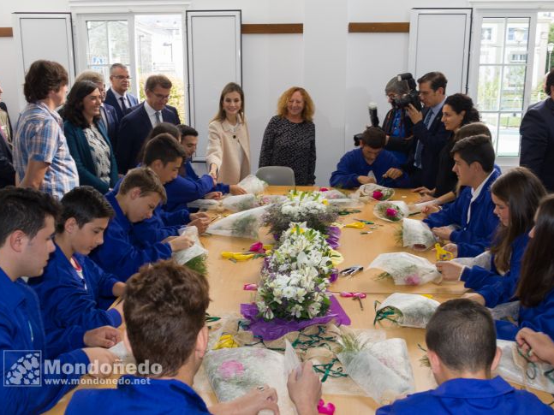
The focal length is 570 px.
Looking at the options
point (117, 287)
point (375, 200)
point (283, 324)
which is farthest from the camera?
point (375, 200)

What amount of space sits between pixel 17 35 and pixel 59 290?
20.5 ft

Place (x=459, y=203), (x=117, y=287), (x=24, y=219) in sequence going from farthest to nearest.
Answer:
(x=459, y=203) > (x=117, y=287) > (x=24, y=219)

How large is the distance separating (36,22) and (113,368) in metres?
6.54

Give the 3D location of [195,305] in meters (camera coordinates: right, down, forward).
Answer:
(-0.20, 0.24, 1.37)

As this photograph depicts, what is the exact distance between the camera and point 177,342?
1310 millimetres

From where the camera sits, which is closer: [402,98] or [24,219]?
[24,219]

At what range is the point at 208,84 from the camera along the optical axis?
710 cm

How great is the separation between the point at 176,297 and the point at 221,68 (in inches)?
238

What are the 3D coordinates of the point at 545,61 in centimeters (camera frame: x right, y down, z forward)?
(342, -186, 713)

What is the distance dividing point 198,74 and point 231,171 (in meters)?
2.27

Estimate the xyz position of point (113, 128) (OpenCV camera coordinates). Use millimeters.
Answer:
(-1506, -726, 5237)

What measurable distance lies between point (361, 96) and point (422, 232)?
4192mm

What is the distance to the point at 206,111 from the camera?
7178 millimetres

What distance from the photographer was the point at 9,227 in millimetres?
1722

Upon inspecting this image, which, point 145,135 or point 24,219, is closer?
point 24,219

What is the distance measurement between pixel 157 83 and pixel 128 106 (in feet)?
3.38

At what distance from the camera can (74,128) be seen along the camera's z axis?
4075 millimetres

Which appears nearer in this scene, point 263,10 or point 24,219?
point 24,219

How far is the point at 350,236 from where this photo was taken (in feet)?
11.5

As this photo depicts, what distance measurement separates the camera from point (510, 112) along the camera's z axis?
7.10 meters

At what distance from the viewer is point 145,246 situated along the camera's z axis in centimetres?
315

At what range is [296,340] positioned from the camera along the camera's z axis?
6.70 ft
